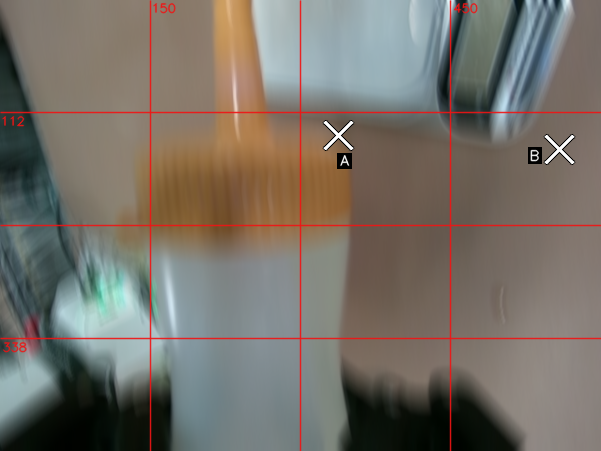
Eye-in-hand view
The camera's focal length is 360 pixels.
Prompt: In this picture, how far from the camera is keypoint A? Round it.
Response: 0.28m

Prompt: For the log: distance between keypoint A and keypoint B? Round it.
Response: 0.15m

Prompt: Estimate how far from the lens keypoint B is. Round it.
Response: 0.21m

